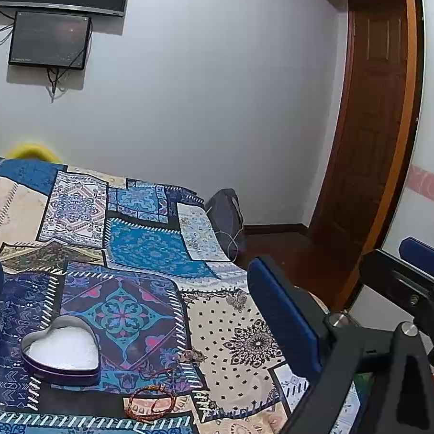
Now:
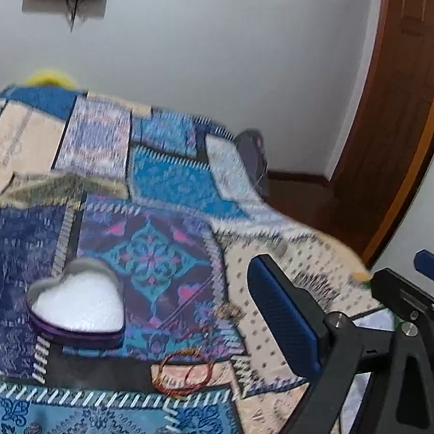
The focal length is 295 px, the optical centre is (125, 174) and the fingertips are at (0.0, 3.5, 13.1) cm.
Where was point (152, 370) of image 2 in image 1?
[124, 401]
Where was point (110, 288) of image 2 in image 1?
[88, 339]
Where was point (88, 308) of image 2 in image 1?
[71, 354]
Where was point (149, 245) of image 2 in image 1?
[120, 305]
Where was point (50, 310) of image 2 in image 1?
[40, 356]
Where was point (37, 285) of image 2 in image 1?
[29, 337]
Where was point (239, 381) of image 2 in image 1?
[199, 409]
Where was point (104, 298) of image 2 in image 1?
[84, 347]
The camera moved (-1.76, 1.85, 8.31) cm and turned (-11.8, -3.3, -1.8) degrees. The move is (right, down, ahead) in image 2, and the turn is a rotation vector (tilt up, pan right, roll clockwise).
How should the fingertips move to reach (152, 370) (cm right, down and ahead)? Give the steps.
Match in image 1: (124, 401)
Lens distortion: too large to triangulate
Depth by eye ≈ 23.5 cm
Right of the camera ≈ 2.5 cm
Down from the camera ≈ 18.7 cm
Offset = (right, down, depth) − fingertips = (2.5, 18.7, 23.5) − (0.0, 3.5, 13.1) = (2.5, 15.2, 10.4) cm
Between the fingers? no
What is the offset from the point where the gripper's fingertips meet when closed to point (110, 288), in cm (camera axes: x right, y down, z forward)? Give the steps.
Match in image 1: (88, 339)
Lens distortion: too large to triangulate
Depth by eye ≈ 28.8 cm
Right of the camera ≈ -1.6 cm
Down from the camera ≈ 11.8 cm
Offset = (right, down, depth) − fingertips = (-1.6, 11.8, 28.8) − (0.0, 3.5, 13.1) = (-1.6, 8.3, 15.7) cm
Between the fingers? no
